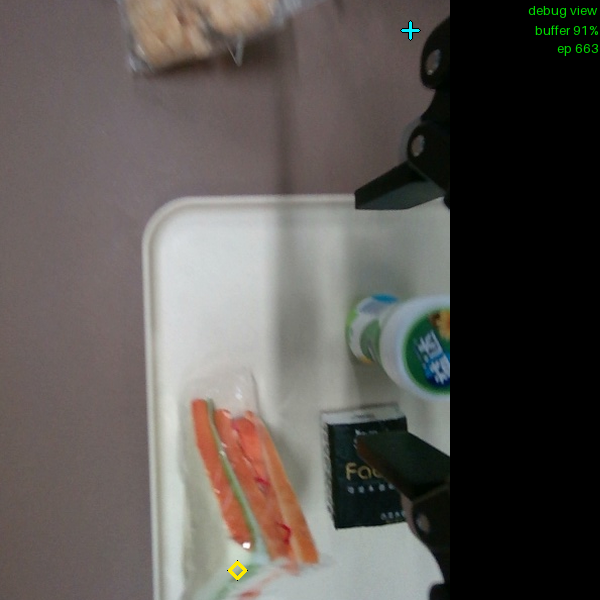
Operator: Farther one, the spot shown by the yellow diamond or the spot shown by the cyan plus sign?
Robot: The spot shown by the cyan plus sign
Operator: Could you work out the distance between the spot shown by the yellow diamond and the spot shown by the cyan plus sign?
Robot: Around 35.6 cm
